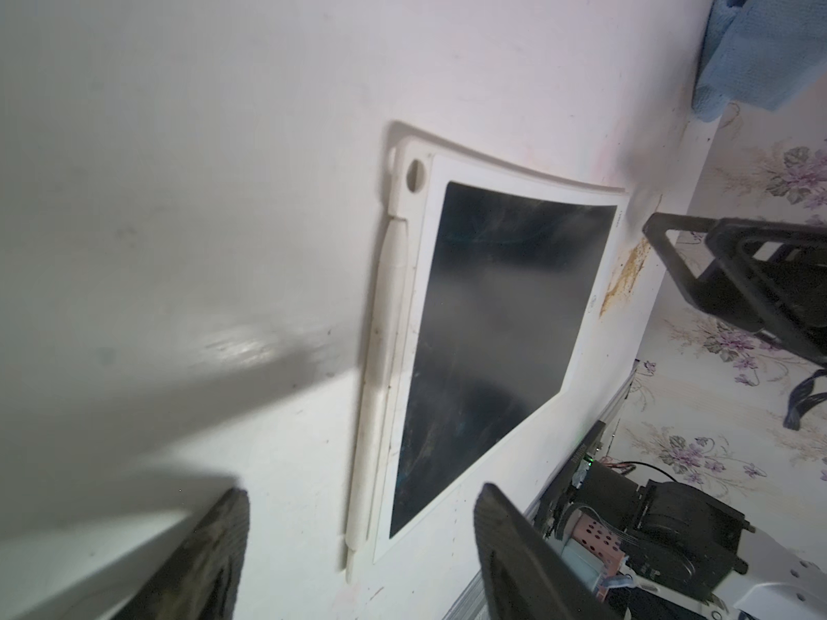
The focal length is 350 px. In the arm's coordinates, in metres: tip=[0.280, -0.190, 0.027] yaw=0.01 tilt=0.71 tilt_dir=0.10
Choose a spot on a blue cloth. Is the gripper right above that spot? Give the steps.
Blue cloth: pixel (770, 42)
Where the gripper would land: (317, 451)
Offset right in the picture ≈ 0.399 m
Offset up in the picture ≈ 0.150 m
Picture right, in the arm's axes = (cos(yaw), sin(yaw)) = (cos(0.01), sin(0.01)) = (1.000, 0.010)
Picture up, in the arm's axes = (-sin(yaw), cos(yaw)) = (-0.010, 1.000)
Move = offset right × picture right + offset up × picture up = 0.399 × (1.000, 0.010) + 0.150 × (-0.010, 1.000) = (0.398, 0.154) m
Goal = tip + move = (0.280, -0.190) + (0.398, 0.154) = (0.678, -0.036) m
Length of the move = √(0.398² + 0.154²) = 0.427 m
Lined up (within 0.02 m)? 0.427 ≥ 0.02, so no
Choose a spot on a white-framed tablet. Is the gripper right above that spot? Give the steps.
White-framed tablet: pixel (525, 244)
Where the gripper would land: (317, 451)
Offset right in the picture ≈ 0.112 m
Offset up in the picture ≈ 0.046 m
Picture right, in the arm's axes = (cos(yaw), sin(yaw)) = (cos(0.01), sin(0.01)) = (1.000, 0.010)
Picture up, in the arm's axes = (-sin(yaw), cos(yaw)) = (-0.010, 1.000)
Move = offset right × picture right + offset up × picture up = 0.112 × (1.000, 0.010) + 0.046 × (-0.010, 1.000) = (0.112, 0.047) m
Goal = tip + move = (0.280, -0.190) + (0.112, 0.047) = (0.392, -0.143) m
Length of the move = √(0.112² + 0.047²) = 0.121 m
Lined up (within 0.02 m)? 0.121 ≥ 0.02, so no
